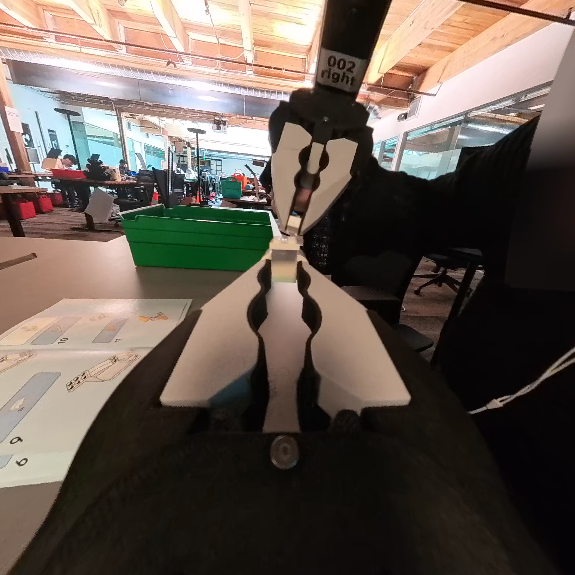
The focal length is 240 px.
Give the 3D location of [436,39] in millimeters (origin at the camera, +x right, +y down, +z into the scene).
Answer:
(2499, -4152, 4046)

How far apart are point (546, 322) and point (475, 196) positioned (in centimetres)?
20.5

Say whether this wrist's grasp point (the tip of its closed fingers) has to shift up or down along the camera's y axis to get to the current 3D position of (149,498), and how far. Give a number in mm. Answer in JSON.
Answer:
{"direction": "down", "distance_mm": 53}

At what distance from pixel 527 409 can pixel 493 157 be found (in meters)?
0.295

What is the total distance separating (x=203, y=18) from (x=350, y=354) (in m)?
6.272

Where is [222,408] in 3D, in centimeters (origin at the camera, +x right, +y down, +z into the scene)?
(-1.7, 3.2, 6.3)

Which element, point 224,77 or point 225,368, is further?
point 224,77

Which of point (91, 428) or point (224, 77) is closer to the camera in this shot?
point (91, 428)

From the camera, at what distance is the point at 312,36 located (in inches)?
160.07

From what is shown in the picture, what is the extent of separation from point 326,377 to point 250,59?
6146 millimetres

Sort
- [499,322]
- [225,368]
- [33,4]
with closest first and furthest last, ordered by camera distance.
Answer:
[225,368] → [499,322] → [33,4]

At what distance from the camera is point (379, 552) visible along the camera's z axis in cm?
3.8

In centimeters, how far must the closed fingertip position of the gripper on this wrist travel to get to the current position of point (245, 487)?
12.0

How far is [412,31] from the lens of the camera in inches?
140.41

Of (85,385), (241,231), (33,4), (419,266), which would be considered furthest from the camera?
(33,4)

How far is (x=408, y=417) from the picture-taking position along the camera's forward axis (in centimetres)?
6.0

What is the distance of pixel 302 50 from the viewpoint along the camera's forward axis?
4.775 meters

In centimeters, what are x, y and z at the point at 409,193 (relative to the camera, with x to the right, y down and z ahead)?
(20.4, -15.7, 40.3)

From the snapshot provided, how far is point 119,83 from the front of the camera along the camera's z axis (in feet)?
16.049

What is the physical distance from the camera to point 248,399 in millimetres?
70

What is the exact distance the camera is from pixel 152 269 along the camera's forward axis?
477 mm

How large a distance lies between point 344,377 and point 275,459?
2.9 cm

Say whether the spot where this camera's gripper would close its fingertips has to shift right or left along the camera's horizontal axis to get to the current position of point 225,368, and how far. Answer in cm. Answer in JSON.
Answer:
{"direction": "left", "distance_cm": 1.9}

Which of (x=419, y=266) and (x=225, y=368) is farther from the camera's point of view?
(x=419, y=266)

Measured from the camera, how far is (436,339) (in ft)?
6.076

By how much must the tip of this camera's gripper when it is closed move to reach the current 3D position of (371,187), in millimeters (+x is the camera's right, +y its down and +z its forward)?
(125, -135, 209)

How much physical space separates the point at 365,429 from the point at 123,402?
6.3 centimetres
